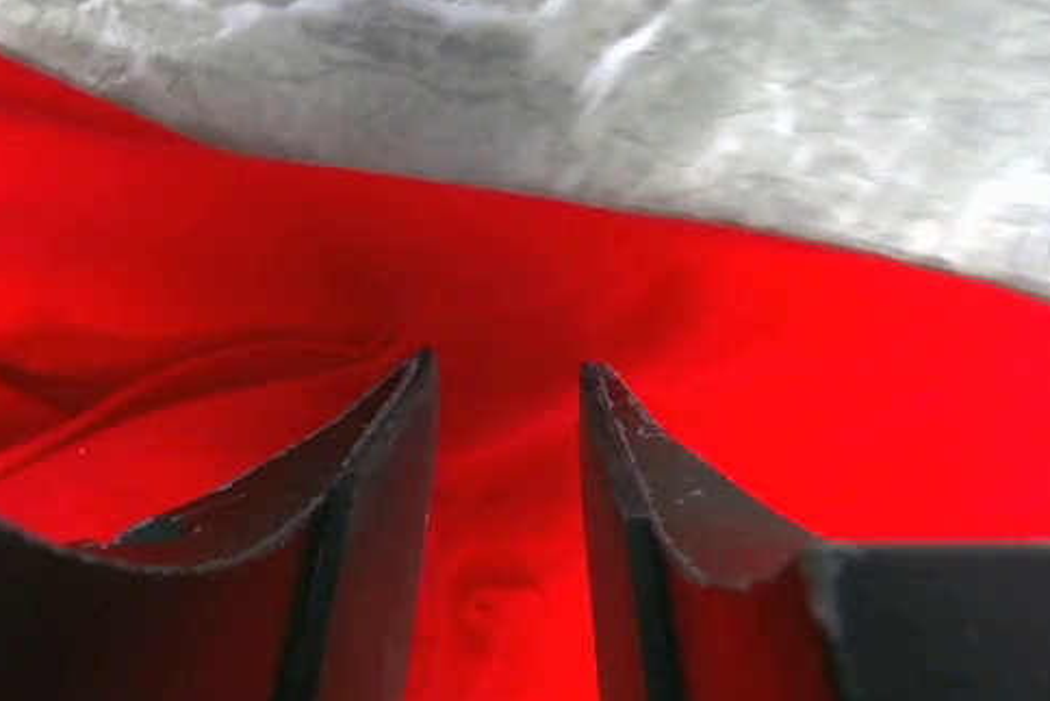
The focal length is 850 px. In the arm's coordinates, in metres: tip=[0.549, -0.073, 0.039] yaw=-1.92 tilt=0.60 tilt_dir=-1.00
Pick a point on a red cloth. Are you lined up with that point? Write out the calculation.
Red cloth: pixel (107, 309)
Where the gripper would land if it went straight down: (477, 334)
Error right in the image: about -0.062 m
Error up in the image: about 0.017 m
Image right, in the arm's axes = (cos(yaw), sin(yaw)) = (cos(-1.92), sin(-1.92)) = (-0.342, -0.940)
Image up, in the arm's axes = (-sin(yaw), cos(yaw)) = (0.940, -0.342)
Move = error right * image right + error up * image up = -0.062 * (-0.342, -0.940) + 0.017 * (0.940, -0.342) = (0.037, 0.052) m
Target = tip + move = (0.549, -0.073) + (0.037, 0.052) = (0.586, -0.021) m
Length of the move = sqrt(0.037^2 + 0.052^2) = 0.064 m
Lined up (within 0.02 m)? 0.064 >= 0.02, so no
